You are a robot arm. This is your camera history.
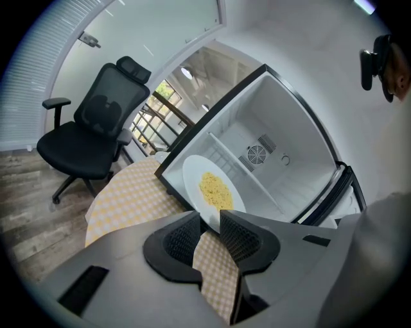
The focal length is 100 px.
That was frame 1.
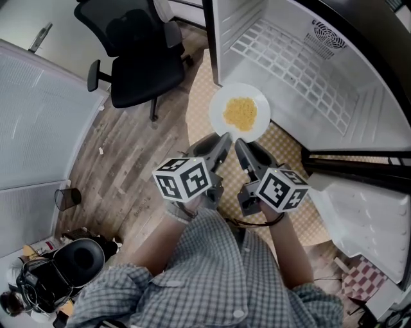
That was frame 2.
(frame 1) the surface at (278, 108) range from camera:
0.247 m
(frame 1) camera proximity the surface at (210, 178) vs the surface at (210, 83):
the surface at (210, 178)
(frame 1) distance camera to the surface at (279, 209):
0.265 m
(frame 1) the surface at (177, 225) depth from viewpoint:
0.071 m
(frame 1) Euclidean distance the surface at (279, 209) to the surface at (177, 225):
0.351 m
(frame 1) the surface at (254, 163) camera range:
0.401 m
